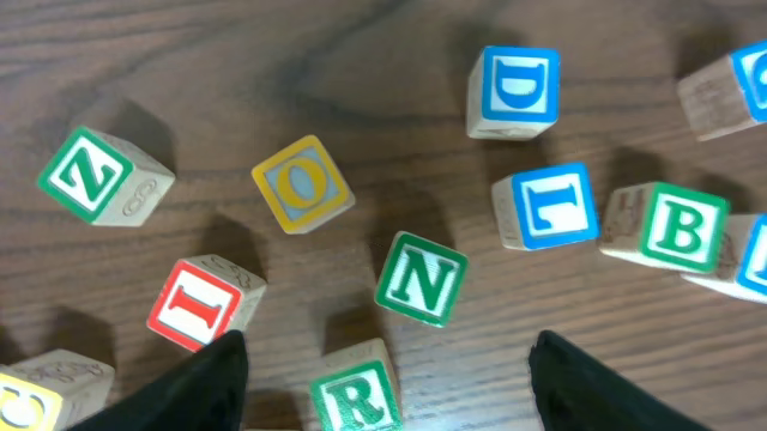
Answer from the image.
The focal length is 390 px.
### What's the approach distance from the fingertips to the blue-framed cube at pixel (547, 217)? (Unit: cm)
6.3 cm

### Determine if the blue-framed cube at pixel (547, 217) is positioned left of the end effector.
no

